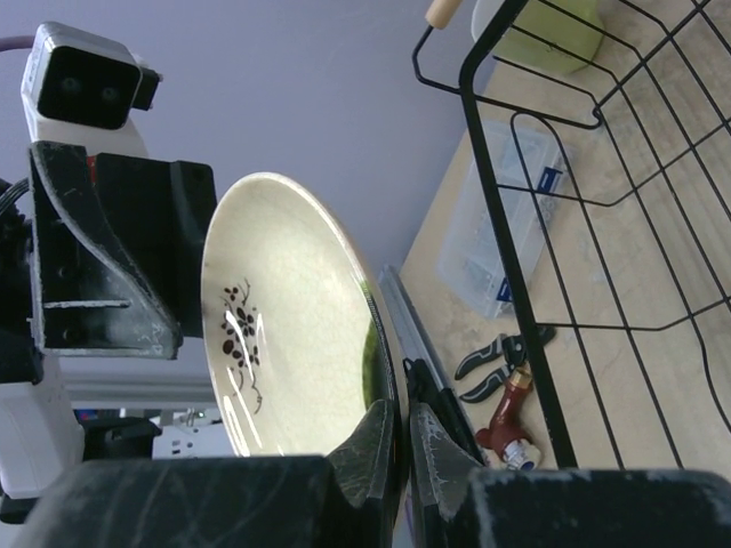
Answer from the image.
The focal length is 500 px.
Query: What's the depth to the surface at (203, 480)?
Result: Around 34 millimetres.
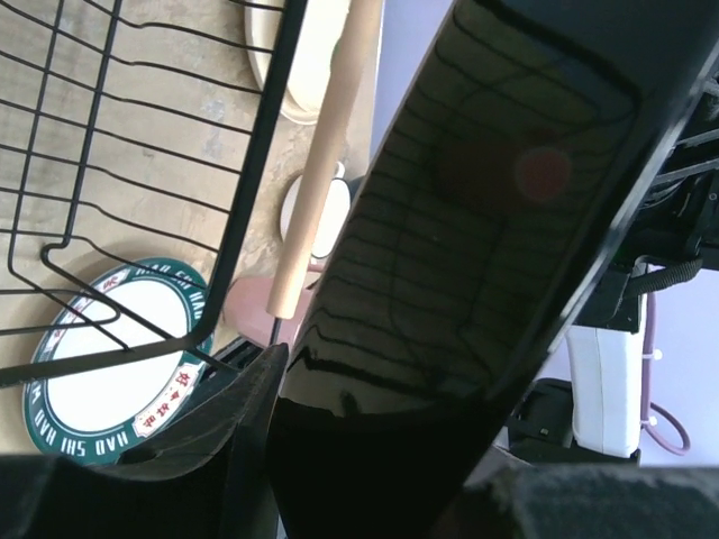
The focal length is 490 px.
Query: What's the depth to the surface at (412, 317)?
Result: Around 73 millimetres.
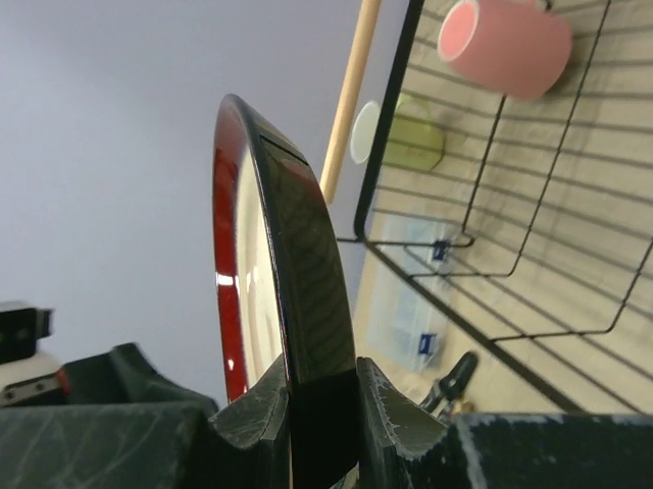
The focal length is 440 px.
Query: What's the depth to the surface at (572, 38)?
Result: Around 439 millimetres.
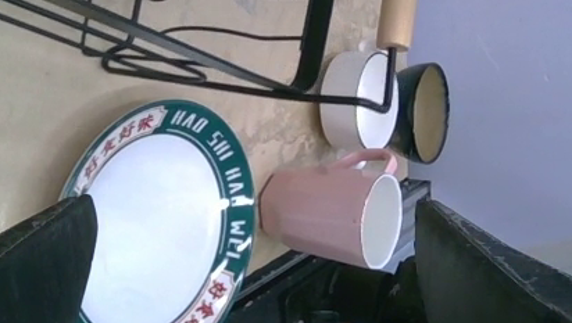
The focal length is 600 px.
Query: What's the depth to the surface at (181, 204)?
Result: Around 462 millimetres.
